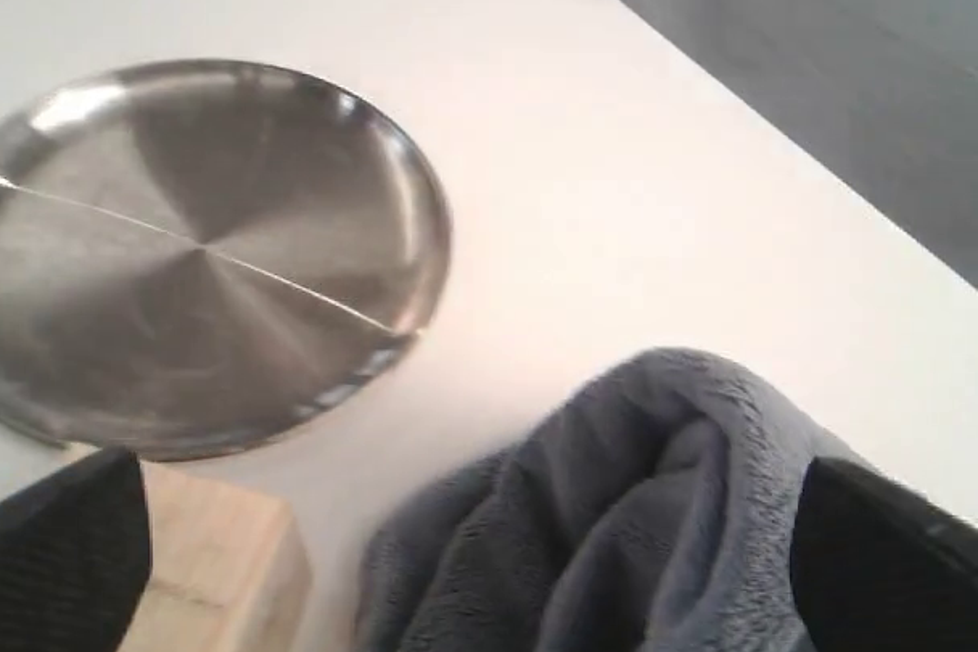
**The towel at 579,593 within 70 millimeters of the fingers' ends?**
No

